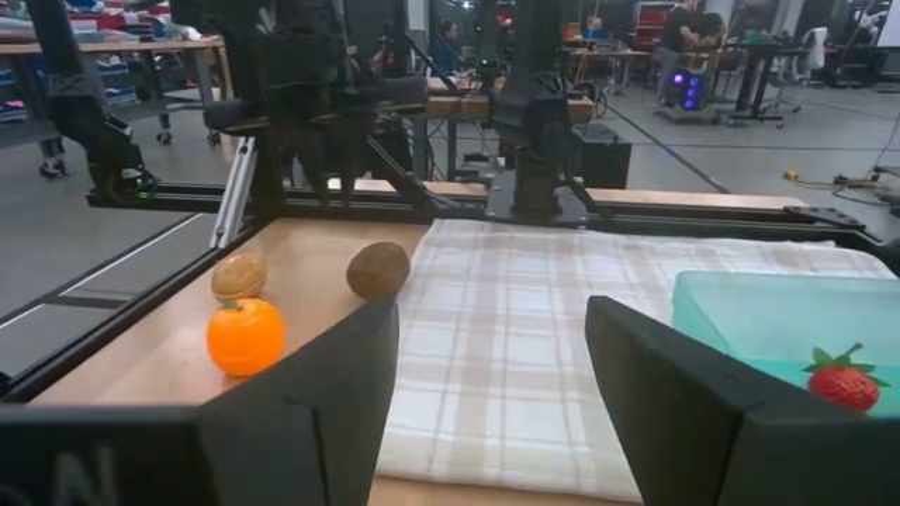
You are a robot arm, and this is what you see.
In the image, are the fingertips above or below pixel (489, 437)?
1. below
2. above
2
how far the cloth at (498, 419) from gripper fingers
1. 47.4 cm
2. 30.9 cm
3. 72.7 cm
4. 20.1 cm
4
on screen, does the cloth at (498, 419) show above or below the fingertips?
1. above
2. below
2
